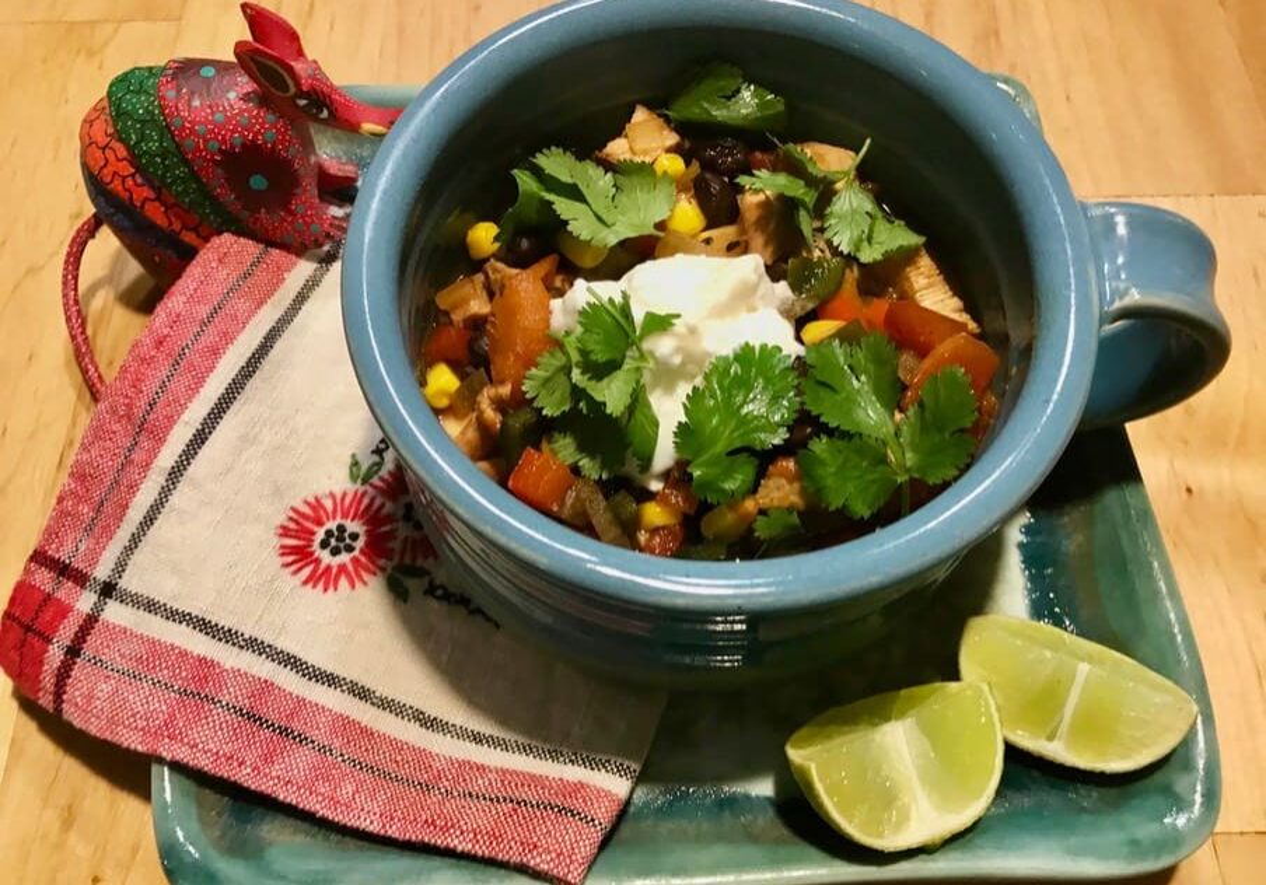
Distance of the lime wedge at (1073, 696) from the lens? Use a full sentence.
From the lens, the lime wedge at (1073, 696) is about 13.8 inches away.
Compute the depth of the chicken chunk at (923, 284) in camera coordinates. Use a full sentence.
The chicken chunk at (923, 284) sits 14.3 inches from the camera.
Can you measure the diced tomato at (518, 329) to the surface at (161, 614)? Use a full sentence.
The distance of the diced tomato at (518, 329) from the surface at (161, 614) is about 3.5 inches.
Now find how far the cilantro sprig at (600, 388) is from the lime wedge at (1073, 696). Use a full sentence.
Going straight from the lime wedge at (1073, 696) to the cilantro sprig at (600, 388) covers 4.2 inches.
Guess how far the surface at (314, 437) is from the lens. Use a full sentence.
The distance from the camera to the surface at (314, 437) is 15.0 inches.
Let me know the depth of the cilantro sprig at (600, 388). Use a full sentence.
The photo places the cilantro sprig at (600, 388) at a depth of 13.1 inches.
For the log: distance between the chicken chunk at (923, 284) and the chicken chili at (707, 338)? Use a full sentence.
The vector from the chicken chunk at (923, 284) to the chicken chili at (707, 338) has a length of 1.9 inches.
